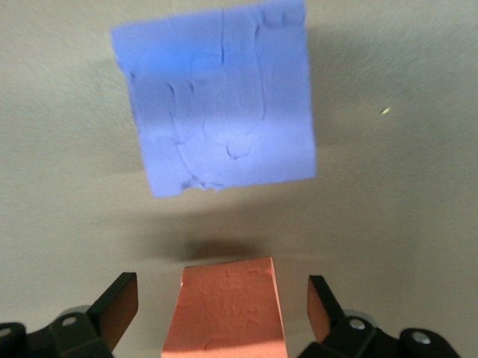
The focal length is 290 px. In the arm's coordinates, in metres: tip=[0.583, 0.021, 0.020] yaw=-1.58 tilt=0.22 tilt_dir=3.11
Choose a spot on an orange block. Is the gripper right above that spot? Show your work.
Orange block: at (228, 306)
Spot straight below the gripper: (223, 291)
Gap right in the image: about 0.003 m
Gap up in the image: about -0.001 m
Image right, in the arm's axes = (cos(yaw), sin(yaw)) = (cos(-1.58), sin(-1.58)) = (-0.009, -1.000)
Image up, in the arm's axes = (-sin(yaw), cos(yaw)) = (1.000, -0.009)
Move = gap right * image right + gap up * image up = 0.003 * (-0.009, -1.000) + (-0.001) * (1.000, -0.009) = (-0.001, -0.003) m
New position = tip + move = (0.583, 0.021) + (-0.001, -0.003) = (0.582, 0.018) m
Length of the move = sqrt((-0.001)^2 + (-0.003)^2) = 0.003 m
Lined up (within 0.02 m)? 0.003 < 0.02, so yes
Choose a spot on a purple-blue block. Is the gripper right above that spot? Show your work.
Purple-blue block: at (221, 104)
Spot straight below the gripper: (223, 291)
Gap right in the image: about 0.005 m
Gap up in the image: about 0.105 m
Image right, in the arm's axes = (cos(yaw), sin(yaw)) = (cos(-1.58), sin(-1.58)) = (-0.009, -1.000)
Image up, in the arm's axes = (-sin(yaw), cos(yaw)) = (1.000, -0.009)
Move = gap right * image right + gap up * image up = 0.005 * (-0.009, -1.000) + 0.105 * (1.000, -0.009) = (0.105, -0.006) m
New position = tip + move = (0.583, 0.021) + (0.105, -0.006) = (0.688, 0.015) m
Length of the move = sqrt(0.105^2 + (-0.006)^2) = 0.105 m
Lined up (within 0.02 m)? 0.105 >= 0.02, so no
